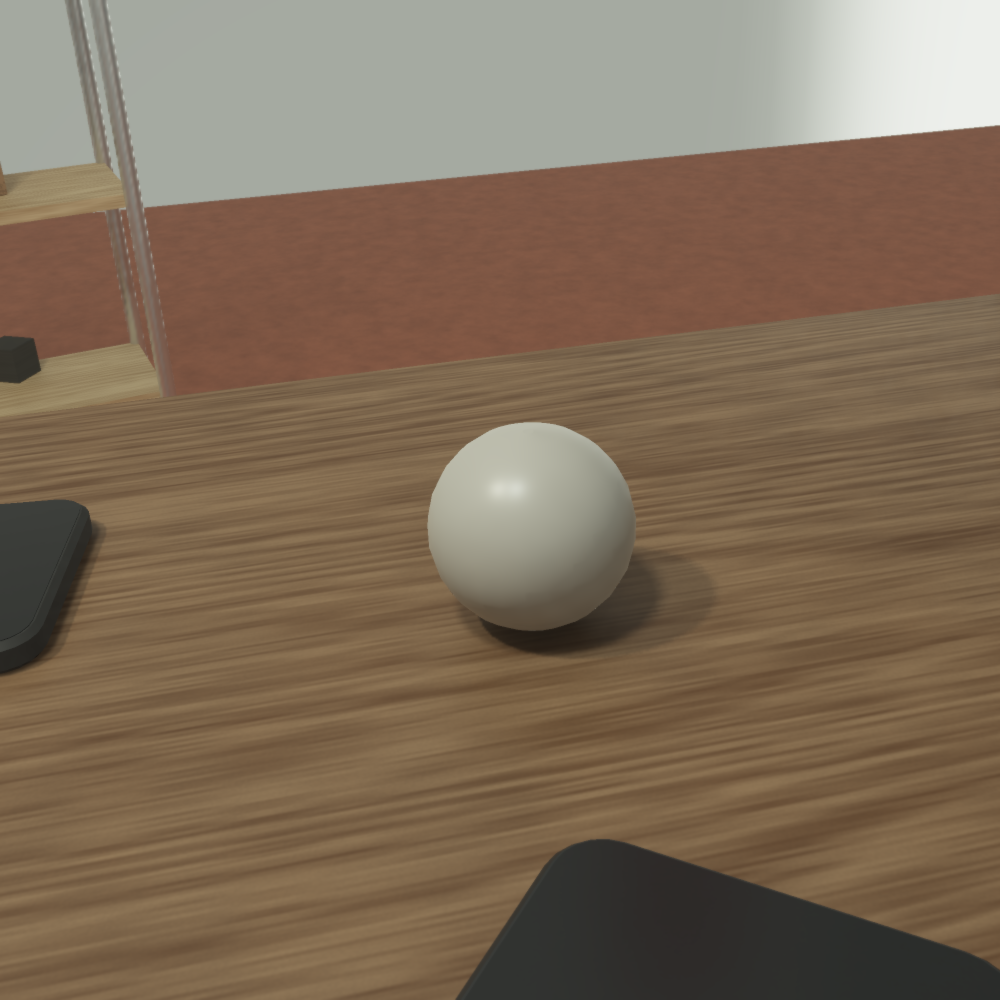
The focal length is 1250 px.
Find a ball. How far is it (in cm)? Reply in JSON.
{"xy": [531, 526], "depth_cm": 25.9}
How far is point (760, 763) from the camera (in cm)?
24.3
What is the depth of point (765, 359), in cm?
43.1
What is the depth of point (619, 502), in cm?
27.0
